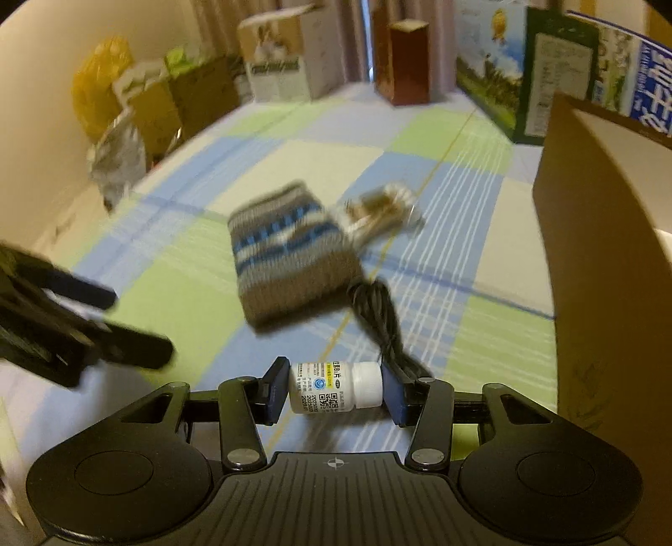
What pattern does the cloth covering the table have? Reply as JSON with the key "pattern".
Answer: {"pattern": "checked"}
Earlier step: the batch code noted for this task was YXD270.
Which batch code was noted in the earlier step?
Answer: The batch code noted was YXD270.
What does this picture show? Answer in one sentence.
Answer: It shows a black gripper holding a small white labelled bottle over a cluttered table.
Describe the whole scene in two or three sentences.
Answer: A black gripper holds a small white bottle with a printed label above a table covered in a blue, green and cream cloth. Behind it lie a striped knitted item, a bundled black cable and a small clear-wrapped item. Boxes stand at the back and on the right, with a yellow bag at the upper left and another black device at the left edge.
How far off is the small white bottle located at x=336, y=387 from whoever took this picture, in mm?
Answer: 134 mm
